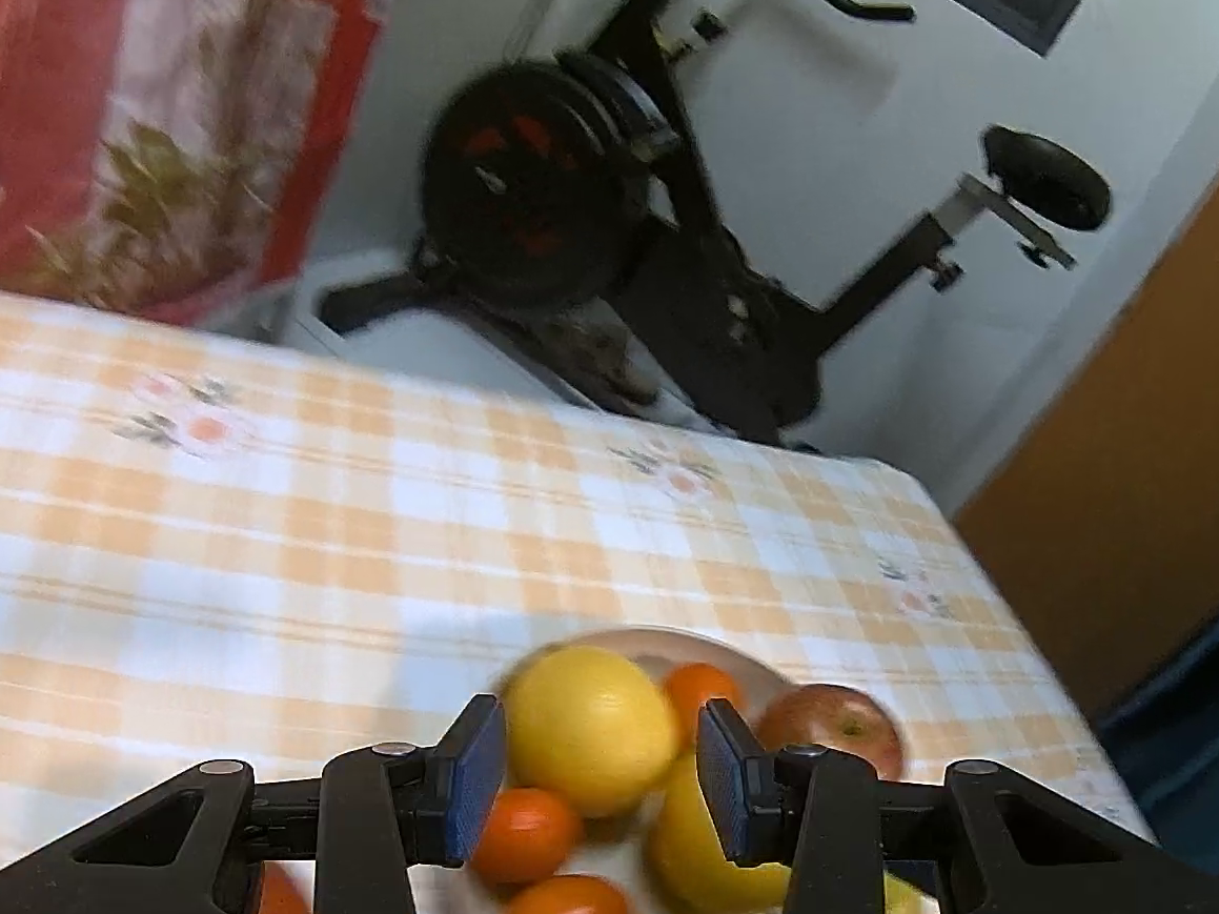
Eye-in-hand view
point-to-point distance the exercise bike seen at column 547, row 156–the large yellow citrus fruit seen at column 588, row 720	46.1 inches
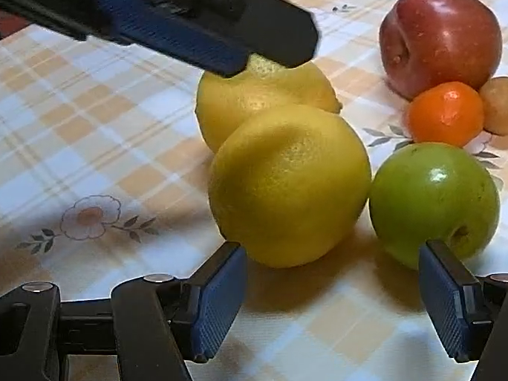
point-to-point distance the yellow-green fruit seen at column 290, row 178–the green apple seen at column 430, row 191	1.8 inches
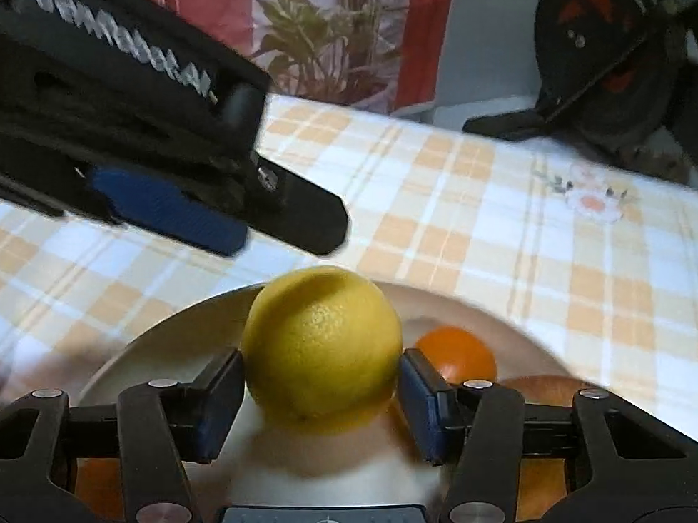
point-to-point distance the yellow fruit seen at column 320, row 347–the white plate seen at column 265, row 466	2.9 inches
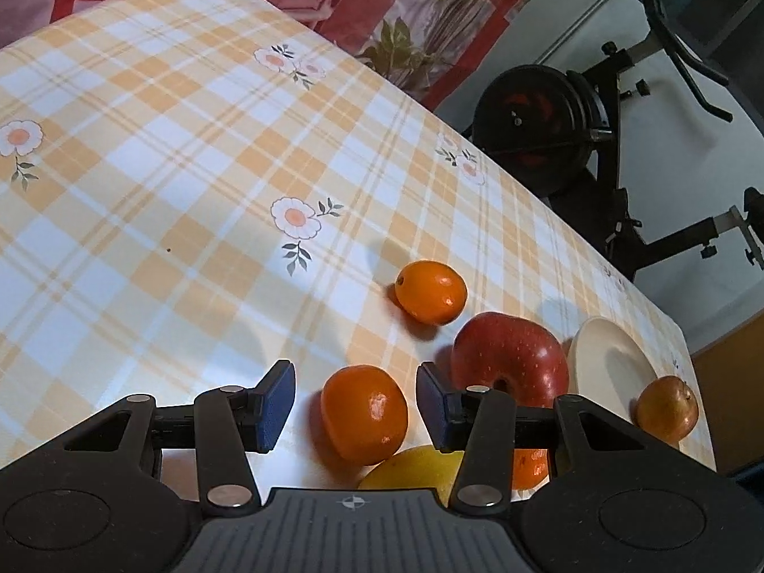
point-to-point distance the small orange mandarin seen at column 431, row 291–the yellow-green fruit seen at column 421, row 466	4.1 inches
